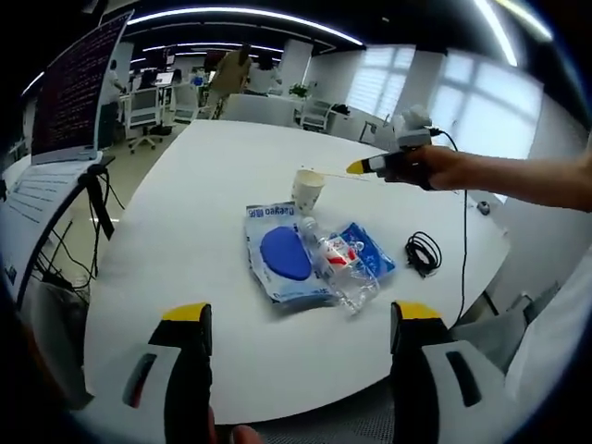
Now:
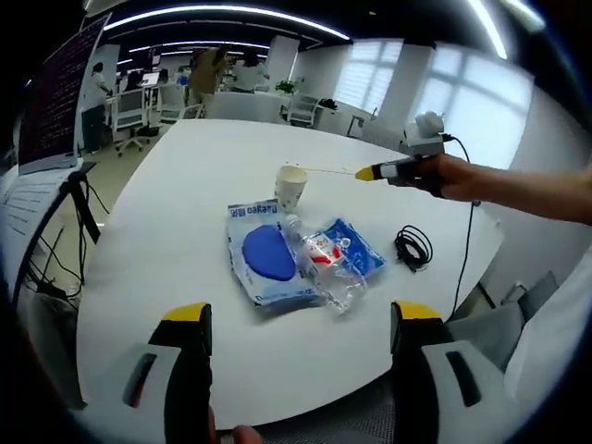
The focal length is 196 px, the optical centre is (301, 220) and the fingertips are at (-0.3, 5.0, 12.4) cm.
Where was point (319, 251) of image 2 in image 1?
[335, 252]
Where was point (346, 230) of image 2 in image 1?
[360, 234]
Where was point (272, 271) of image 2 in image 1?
[289, 270]
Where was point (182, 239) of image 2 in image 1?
[199, 236]
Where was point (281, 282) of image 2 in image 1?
[297, 281]
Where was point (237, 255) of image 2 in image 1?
[255, 254]
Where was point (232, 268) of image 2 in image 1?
[250, 266]
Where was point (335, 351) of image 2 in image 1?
[346, 350]
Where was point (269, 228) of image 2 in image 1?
[286, 230]
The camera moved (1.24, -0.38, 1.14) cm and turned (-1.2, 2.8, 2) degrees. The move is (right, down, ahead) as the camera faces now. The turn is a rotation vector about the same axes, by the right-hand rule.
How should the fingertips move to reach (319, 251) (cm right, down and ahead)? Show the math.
In image 1: (335, 252)
Lens distortion: small
Corrected for the turn = (335, 252) rotated by (1.2, -2.8, -2) degrees = (326, 247)
Parallax in x = 326 - 319 = 7 px, too small to triangulate
Estimated depth ~ 27.2 cm
Right of the camera = (x - centre x) * depth / focal length = (319 - 301) * 27.2 / 196 = 2.5 cm
Down from the camera = (y - centre y) * depth / focal length = (251 - 220) * 27.2 / 196 = 4.3 cm
Offset = (right, down, depth) - fingertips = (2.5, 4.3, 27.2) - (-0.3, 5.0, 12.4) = (2.8, -0.7, 14.8) cm
Between the fingers? no
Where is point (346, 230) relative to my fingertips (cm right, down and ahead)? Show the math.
In image 1: (360, 234)
Lens distortion: small
Corrected for the turn = (360, 234) rotated by (1.2, -2.8, -2) degrees = (350, 228)
Parallax in x = 350 - 346 = 4 px, too small to triangulate
Estimated depth ~ 36.9 cm
Right of the camera ~ 8.6 cm
Down from the camera ~ 2.0 cm
Offset = (right, down, depth) - fingertips = (8.6, 2.0, 36.9) - (-0.3, 5.0, 12.4) = (8.9, -3.0, 24.5) cm
Between the fingers? no
